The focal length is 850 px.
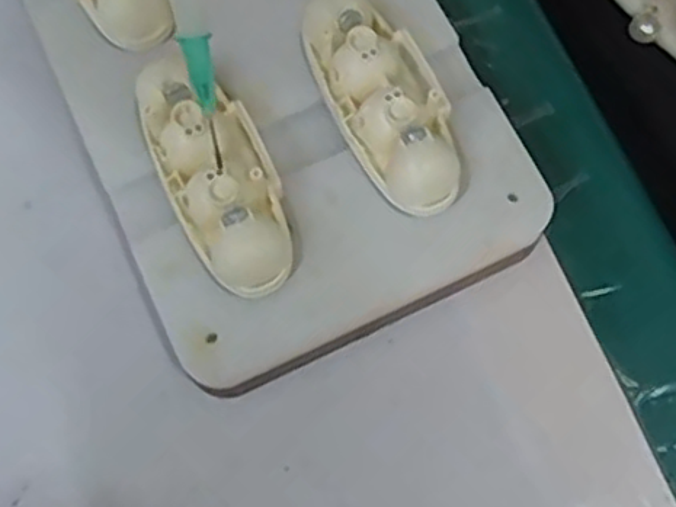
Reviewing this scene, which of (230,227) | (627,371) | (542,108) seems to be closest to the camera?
(230,227)

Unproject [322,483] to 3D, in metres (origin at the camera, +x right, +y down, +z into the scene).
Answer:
(-0.004, 0.056, 0.210)

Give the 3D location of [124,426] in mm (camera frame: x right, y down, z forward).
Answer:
(-53, 43, 215)

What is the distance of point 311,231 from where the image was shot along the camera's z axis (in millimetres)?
208

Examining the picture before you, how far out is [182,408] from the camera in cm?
21.7

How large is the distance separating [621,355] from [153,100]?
0.13 meters

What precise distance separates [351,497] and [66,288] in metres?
0.09

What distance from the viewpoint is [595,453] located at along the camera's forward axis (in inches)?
8.35

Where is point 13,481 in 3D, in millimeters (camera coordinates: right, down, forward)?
(-78, 55, 210)

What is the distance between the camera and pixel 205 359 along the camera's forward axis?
20.0cm

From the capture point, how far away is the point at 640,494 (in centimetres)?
20.7

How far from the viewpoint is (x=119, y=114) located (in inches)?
8.61

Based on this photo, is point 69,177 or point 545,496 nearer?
point 545,496

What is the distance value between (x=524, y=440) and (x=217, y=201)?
0.318 feet

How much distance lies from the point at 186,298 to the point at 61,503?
5.8 centimetres

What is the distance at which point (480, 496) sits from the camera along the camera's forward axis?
0.692ft

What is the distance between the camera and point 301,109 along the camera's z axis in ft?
0.73

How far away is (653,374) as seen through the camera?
21.6 centimetres

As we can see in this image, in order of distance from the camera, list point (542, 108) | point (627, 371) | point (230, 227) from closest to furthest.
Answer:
point (230, 227) → point (627, 371) → point (542, 108)

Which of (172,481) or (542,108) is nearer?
(172,481)

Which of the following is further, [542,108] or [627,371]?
[542,108]

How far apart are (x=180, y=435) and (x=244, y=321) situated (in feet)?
0.12

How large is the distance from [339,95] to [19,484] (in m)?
0.12
